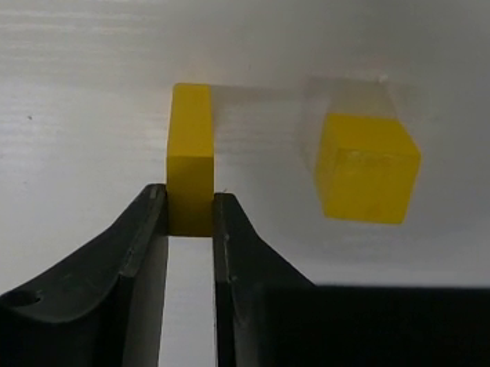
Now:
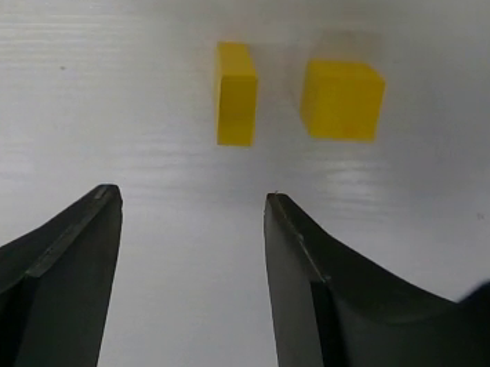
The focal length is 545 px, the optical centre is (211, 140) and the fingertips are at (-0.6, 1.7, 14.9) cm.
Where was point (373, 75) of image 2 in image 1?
[406, 144]
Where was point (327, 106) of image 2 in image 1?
[347, 181]
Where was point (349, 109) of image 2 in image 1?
[374, 187]
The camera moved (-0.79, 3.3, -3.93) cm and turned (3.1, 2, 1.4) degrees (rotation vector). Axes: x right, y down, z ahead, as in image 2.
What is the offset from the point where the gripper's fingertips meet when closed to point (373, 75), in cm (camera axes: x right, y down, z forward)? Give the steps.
Match in image 1: (406, 144)
Lens distortion: small
Corrected for the turn = (406, 144) rotated by (-3.1, -2, -1.4) degrees = (385, 169)
Parallax in y = 169 - 75 = 94 px
Pixels from centre = 169 - 140 = 29 px
Depth = (focal length * move down - pixels from centre * move ahead) / parallax = (545 * 3.3 - 29 * (-3.93)) / 94 = (1798.5 - (-113.97)) / 94 = 1912.47 / 94 = 20.3 cm
Right of the camera = (x - centre x) * depth / focal length = (373 - 211) * 20.3 / 545 = 6.0 cm
Down from the camera = (y - centre y) * depth / focal length = (75 - 140) * 20.3 / 545 = -2.4 cm
Offset = (right, down, depth) - fingertips = (6.0, -2.4, 20.3) - (-0.6, 1.7, 14.9) = (6.6, -4.1, 5.4) cm
If I closed now, would that point be between the fingertips? no
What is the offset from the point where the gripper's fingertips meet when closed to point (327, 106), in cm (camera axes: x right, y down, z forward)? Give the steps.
Match in image 1: (347, 181)
Lens distortion: small
Corrected for the turn = (347, 181) rotated by (-3.1, -2, -1.4) degrees = (329, 207)
Parallax in y = 207 - 106 = 101 px
Pixels from centre = 207 - 140 = 67 px
Depth = (focal length * move down - pixels from centre * move ahead) / parallax = (545 * 3.3 - 67 * (-3.93)) / 101 = (1798.5 - (-263.31)) / 101 = 2061.81 / 101 = 20.4 cm
Right of the camera = (x - centre x) * depth / focal length = (327 - 211) * 20.4 / 545 = 4.3 cm
Down from the camera = (y - centre y) * depth / focal length = (106 - 140) * 20.4 / 545 = -1.3 cm
Offset = (right, down, depth) - fingertips = (4.3, -1.3, 20.4) - (-0.6, 1.7, 14.9) = (4.9, -3.0, 5.5) cm
If I closed now, would that point be between the fingertips? no
